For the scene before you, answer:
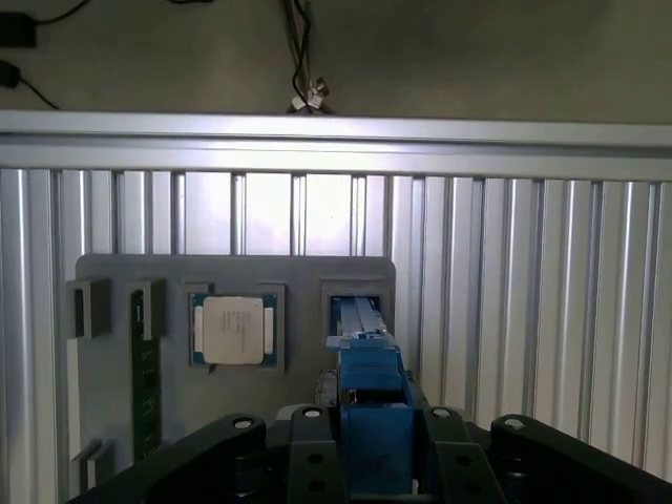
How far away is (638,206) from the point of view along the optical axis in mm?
278

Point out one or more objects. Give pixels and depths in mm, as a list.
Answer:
- small square chip [233, 329]: 252 mm
- blue carrier [370, 383]: 121 mm

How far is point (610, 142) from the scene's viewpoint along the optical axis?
0.895 feet

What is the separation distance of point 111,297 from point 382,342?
0.200 meters

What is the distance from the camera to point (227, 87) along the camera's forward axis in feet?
3.561

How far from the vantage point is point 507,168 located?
0.273 metres

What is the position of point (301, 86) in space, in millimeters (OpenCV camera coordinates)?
(-64, -323, 782)

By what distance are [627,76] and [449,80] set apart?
484 mm

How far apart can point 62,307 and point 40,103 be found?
1095 mm

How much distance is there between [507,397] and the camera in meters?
0.281

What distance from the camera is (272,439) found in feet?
0.332

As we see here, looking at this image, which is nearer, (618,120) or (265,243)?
(265,243)

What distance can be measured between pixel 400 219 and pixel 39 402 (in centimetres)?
27.1

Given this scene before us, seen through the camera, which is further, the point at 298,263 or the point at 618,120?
the point at 618,120

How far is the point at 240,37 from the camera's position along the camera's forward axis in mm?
1079

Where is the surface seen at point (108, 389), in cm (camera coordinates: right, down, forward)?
(-14.8, 8.6, 26.7)

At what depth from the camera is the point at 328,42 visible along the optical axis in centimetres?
107.3
